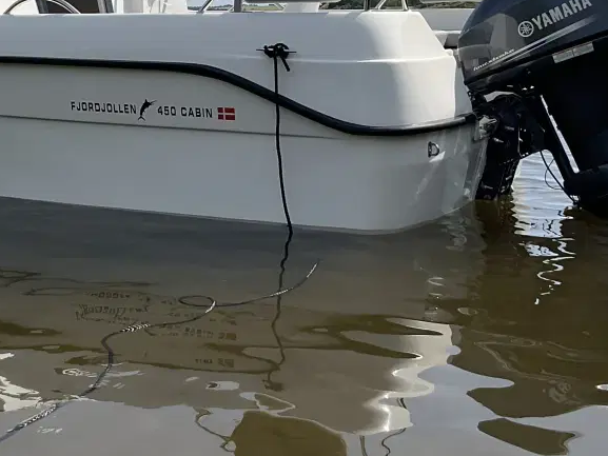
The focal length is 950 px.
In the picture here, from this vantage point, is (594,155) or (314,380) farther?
(594,155)

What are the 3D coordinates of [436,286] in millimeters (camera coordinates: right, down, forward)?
(628, 276, 4693)

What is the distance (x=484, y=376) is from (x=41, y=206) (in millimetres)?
3477

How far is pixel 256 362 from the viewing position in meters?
3.67

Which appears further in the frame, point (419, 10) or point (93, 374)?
point (419, 10)

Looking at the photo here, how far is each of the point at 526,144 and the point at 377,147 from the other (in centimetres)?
99

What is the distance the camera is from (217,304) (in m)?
4.36

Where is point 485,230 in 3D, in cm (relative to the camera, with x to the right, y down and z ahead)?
(109, 0, 593)

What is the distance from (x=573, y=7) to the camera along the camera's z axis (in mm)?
5224

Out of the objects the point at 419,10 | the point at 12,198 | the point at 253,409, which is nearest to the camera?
the point at 253,409

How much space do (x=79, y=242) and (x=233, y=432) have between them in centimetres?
260

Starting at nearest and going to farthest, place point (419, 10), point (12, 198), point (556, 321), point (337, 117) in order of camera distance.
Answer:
point (556, 321) < point (337, 117) < point (12, 198) < point (419, 10)

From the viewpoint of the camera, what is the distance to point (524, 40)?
17.5 feet

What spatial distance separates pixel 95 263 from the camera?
16.3 feet

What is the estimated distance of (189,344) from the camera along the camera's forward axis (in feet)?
12.6

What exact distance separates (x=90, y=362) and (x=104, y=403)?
0.41 metres

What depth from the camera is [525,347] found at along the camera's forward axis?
3.92 m

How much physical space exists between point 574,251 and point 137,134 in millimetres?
2573

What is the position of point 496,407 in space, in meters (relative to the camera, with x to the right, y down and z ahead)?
(0.63, 0.59, 3.32)

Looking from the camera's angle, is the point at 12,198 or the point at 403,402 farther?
the point at 12,198

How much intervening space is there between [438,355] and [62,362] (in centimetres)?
145

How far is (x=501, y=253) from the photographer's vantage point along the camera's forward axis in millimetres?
5383

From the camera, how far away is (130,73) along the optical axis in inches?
215
